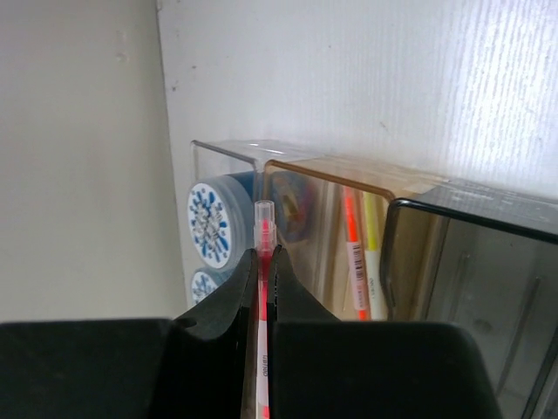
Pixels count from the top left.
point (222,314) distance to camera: 79 mm
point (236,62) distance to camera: 285 mm
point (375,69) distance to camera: 202 mm
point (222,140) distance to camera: 322 mm
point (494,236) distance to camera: 175 mm
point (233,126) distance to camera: 306 mm
